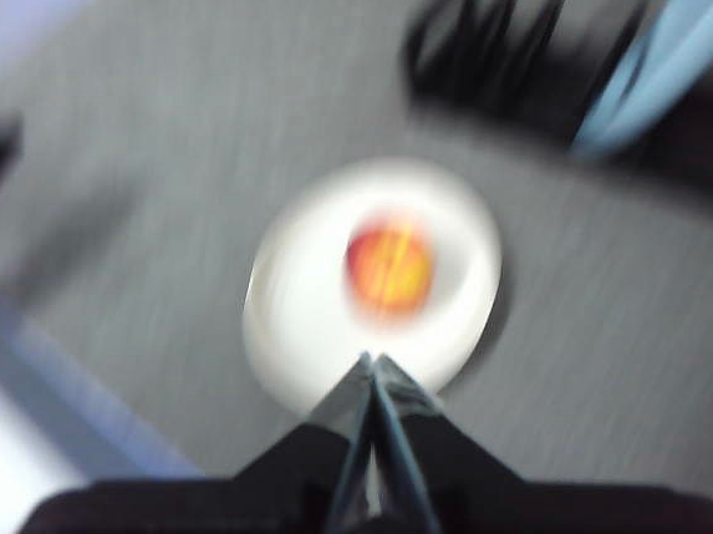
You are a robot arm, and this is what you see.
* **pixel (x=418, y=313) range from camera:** 45.1 centimetres.
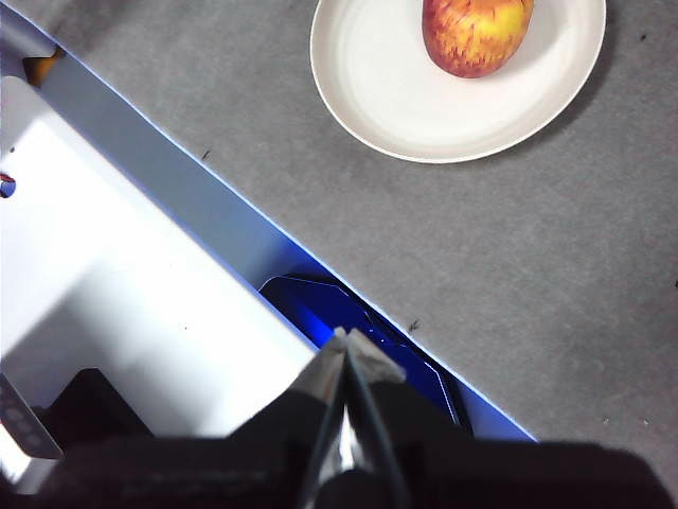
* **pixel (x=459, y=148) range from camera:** 33.9 centimetres.
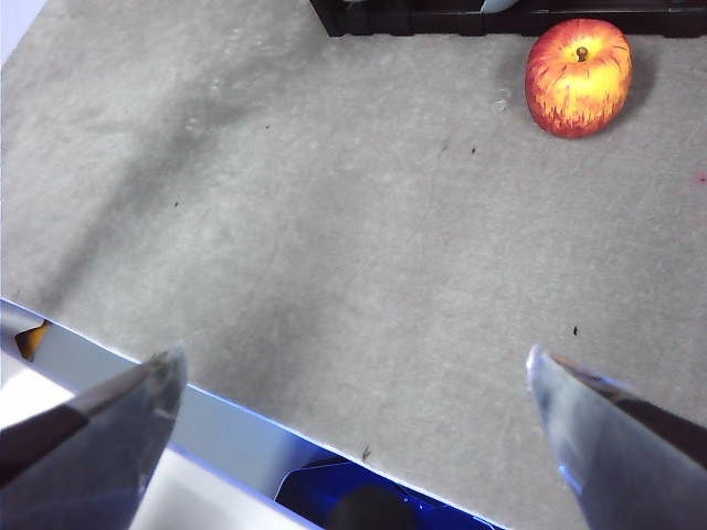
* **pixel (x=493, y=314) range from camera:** 35.6 centimetres.
